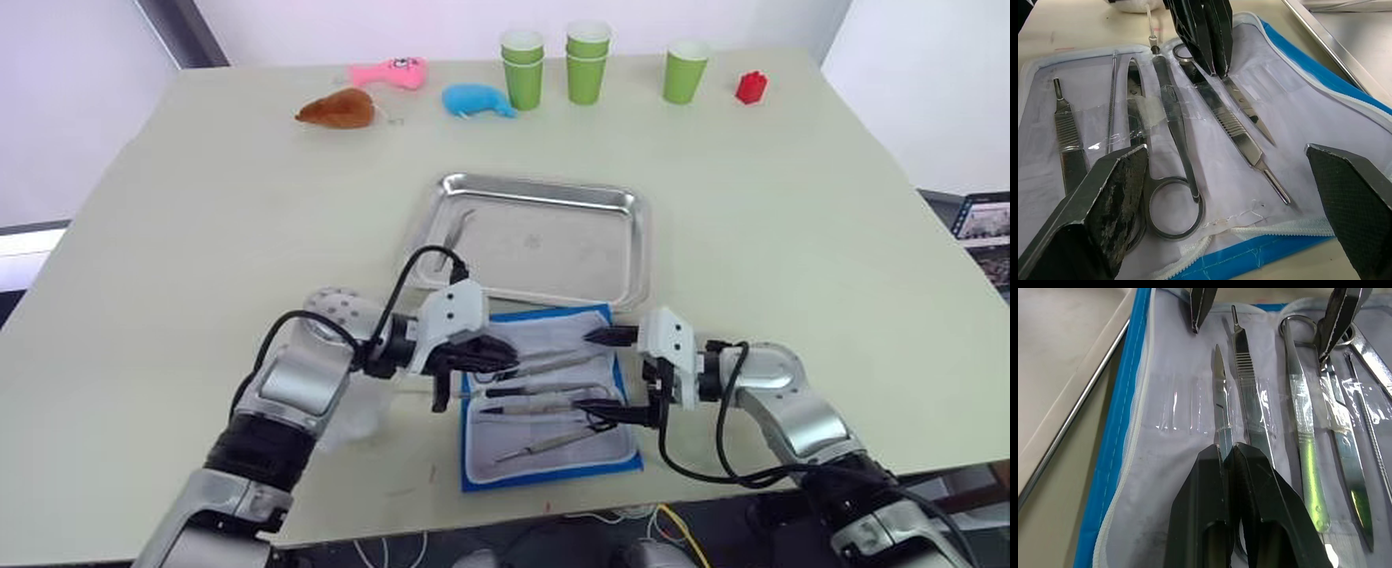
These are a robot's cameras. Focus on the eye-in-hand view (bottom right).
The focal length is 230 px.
The open pack located at 1118,439 is how far from the camera (millimetres)? Reply in plain English. In this image, the depth of the open pack located at 1118,439 is roughly 99 mm.
Tell me the distance from the viewpoint to the slim pointed instrument located at 1220,399. (in millimetres) Reply in plain English. The camera sees the slim pointed instrument located at 1220,399 at a depth of 118 mm.
Compute the depth of the ribbed-handled instrument located at 1247,388 in camera coordinates. (in millimetres) Reply in plain English. The ribbed-handled instrument located at 1247,388 appears at a camera distance of 121 mm.
